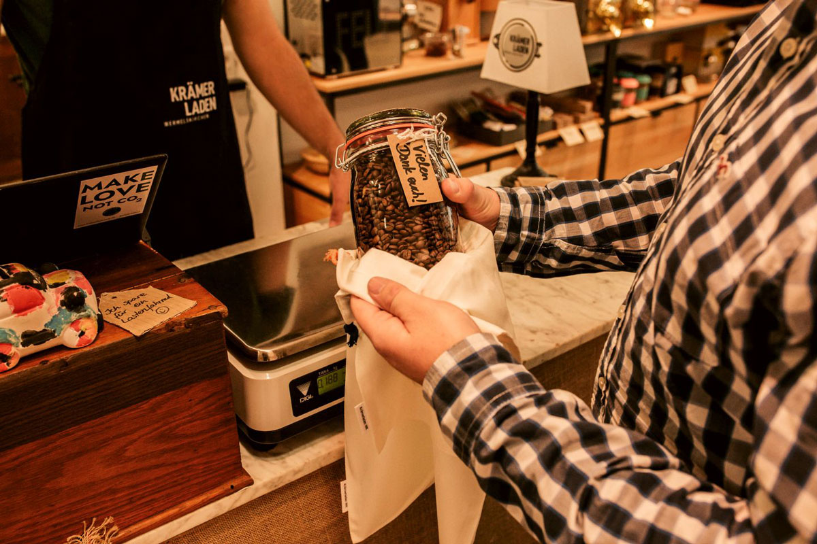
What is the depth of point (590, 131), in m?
3.088
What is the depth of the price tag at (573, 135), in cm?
293.1
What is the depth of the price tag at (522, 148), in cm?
241.8
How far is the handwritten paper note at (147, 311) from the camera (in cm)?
72.2
